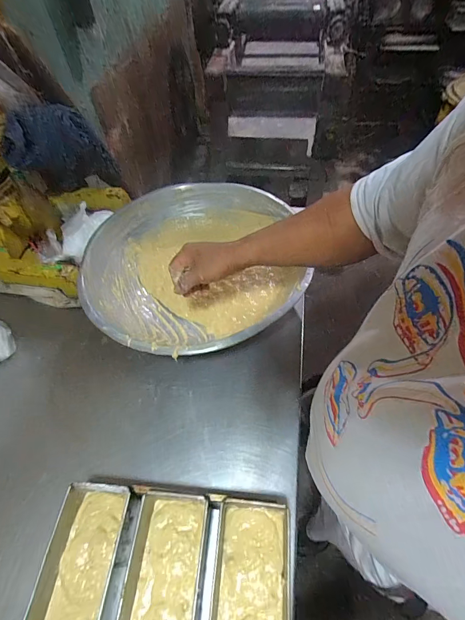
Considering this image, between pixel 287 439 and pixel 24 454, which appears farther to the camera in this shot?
pixel 24 454

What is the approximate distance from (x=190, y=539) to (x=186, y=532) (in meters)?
0.011

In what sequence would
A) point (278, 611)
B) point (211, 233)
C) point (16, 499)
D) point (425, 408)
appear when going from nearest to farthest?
point (425, 408), point (278, 611), point (16, 499), point (211, 233)

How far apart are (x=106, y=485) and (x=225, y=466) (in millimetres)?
191

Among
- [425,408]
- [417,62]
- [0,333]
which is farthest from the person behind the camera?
[0,333]

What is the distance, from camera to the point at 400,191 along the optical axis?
36.5 cm

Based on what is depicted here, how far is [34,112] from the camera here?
78.8 centimetres

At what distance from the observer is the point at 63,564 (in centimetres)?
42.8

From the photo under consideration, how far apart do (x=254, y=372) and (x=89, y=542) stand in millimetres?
389

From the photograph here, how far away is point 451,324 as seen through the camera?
0.212 meters

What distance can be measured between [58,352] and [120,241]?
31.0cm

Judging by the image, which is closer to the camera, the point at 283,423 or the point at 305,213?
the point at 305,213

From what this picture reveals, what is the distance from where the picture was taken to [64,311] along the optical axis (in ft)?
2.592

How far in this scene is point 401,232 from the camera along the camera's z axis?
1.273 feet

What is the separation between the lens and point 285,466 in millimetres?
535

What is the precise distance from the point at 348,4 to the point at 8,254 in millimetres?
860

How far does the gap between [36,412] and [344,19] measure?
0.866 meters

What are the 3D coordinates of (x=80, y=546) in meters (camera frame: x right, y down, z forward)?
(-0.217, 0.338, 0.440)

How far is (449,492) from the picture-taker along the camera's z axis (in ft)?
0.611

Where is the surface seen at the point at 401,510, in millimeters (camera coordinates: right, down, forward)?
(124, 148, 230)

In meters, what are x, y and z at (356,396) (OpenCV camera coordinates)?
(0.117, 0.082, 0.299)

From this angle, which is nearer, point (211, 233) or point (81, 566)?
point (81, 566)

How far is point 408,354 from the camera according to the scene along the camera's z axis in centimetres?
25.2
